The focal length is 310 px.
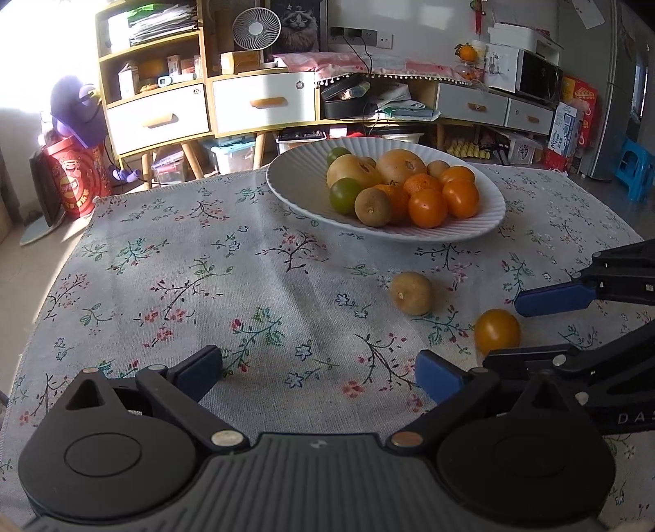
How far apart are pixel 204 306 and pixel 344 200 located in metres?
0.123

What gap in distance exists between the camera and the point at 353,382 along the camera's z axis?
143 mm

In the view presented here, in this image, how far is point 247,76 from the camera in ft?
2.730

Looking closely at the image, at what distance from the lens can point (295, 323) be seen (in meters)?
0.168

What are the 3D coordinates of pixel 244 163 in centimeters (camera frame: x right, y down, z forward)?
(-28.0, -44.7, 108.9)

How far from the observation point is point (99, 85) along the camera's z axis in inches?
26.10

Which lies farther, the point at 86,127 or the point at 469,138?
the point at 469,138

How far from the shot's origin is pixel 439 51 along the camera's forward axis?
3.629 ft

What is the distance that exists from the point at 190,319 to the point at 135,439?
12.3 cm

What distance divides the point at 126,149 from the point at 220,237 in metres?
0.967

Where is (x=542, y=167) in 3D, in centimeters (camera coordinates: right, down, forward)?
(134.9, -67.5, 136.9)

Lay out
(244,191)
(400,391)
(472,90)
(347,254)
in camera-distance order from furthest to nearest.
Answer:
1. (472,90)
2. (244,191)
3. (347,254)
4. (400,391)

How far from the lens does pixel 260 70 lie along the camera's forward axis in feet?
2.751

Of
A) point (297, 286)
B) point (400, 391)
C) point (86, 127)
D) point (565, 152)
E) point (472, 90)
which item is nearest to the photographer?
point (400, 391)

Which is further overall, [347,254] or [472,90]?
[472,90]

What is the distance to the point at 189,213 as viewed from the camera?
0.259m

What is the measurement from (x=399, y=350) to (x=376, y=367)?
17 millimetres

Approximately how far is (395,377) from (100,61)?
116.3 centimetres

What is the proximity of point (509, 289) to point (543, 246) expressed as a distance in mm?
102

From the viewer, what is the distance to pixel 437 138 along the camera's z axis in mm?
1237

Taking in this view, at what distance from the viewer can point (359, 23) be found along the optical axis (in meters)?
0.979

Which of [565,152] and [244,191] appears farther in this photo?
[565,152]

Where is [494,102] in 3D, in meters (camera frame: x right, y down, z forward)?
(0.847, -0.849, 1.094)
